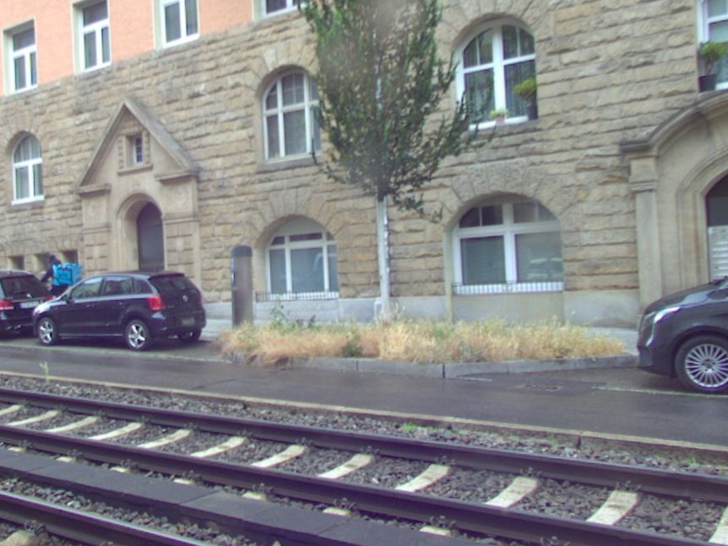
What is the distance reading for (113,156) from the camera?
69.9ft

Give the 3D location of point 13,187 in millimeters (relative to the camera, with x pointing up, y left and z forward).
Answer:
(2488, 10413, 23854)

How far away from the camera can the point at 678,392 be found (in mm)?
10362

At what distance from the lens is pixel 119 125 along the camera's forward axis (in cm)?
2099

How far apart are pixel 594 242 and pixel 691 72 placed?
3.00m

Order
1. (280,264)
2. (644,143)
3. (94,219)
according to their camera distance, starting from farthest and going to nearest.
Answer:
(94,219) > (280,264) > (644,143)

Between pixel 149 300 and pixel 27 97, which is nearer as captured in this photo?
pixel 149 300

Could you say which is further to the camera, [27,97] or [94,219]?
[27,97]

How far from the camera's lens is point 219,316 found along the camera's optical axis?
1973cm

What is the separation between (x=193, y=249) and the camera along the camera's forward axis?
65.3ft

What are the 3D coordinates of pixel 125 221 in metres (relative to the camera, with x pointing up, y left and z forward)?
(1.31, 6.22, 21.44)

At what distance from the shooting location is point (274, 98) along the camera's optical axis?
1943 centimetres

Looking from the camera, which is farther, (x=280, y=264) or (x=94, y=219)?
(x=94, y=219)

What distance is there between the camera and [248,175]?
1926cm

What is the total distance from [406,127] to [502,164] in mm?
3687

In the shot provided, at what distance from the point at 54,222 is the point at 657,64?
1541cm

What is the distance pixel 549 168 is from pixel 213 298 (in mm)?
8070

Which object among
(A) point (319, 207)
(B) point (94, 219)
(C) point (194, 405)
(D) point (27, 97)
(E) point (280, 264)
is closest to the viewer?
(C) point (194, 405)

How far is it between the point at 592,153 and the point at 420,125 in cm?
362

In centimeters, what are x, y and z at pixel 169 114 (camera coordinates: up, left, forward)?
(382, 479, 2035)

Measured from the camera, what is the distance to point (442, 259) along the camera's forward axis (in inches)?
671

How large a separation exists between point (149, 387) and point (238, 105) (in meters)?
10.2

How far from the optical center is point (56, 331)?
16.0m
